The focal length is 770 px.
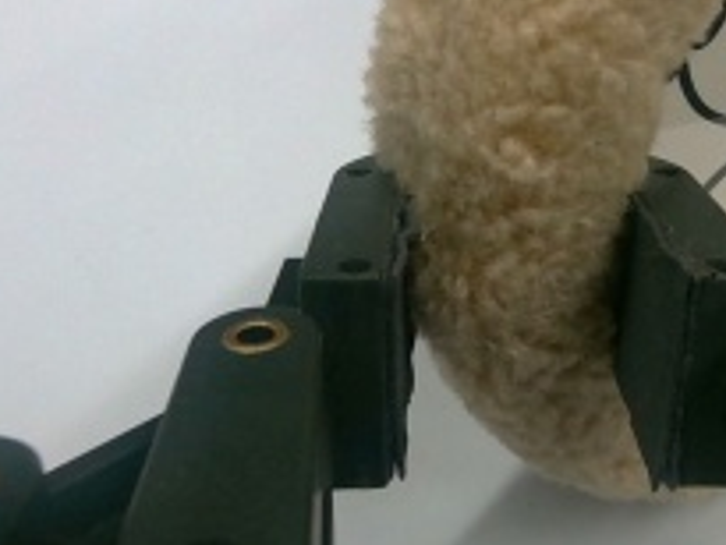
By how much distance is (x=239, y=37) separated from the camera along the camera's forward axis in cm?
23.0

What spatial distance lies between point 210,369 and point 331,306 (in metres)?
0.014

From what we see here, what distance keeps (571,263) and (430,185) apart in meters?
0.020

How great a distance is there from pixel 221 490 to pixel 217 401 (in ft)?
0.035

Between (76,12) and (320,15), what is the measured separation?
0.075 metres

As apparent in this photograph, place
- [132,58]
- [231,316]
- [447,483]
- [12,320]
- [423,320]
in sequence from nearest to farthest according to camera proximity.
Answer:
[231,316] → [423,320] → [447,483] → [12,320] → [132,58]

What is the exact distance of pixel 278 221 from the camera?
185 mm

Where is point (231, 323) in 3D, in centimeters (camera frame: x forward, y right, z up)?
(8.0, -1.3, -0.5)

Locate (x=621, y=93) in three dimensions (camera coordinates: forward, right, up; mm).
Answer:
(85, 30, 21)

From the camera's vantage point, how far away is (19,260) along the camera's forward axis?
0.608ft

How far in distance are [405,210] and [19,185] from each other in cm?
13.8

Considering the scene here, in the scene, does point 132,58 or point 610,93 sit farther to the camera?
point 132,58

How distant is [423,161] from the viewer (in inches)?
3.74

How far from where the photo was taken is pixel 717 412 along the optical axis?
7.7cm

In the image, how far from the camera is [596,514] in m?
0.137

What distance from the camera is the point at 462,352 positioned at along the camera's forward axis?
0.100 metres

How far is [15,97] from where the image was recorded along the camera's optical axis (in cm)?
22.1

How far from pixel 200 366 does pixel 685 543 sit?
10.1 cm

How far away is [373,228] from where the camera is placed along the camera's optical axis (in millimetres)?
89

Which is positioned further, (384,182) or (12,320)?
(12,320)

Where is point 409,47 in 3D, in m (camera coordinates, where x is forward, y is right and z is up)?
(0.094, 0.006, 0.028)

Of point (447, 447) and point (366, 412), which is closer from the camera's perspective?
point (366, 412)

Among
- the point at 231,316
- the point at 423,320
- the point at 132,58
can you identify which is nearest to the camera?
the point at 231,316
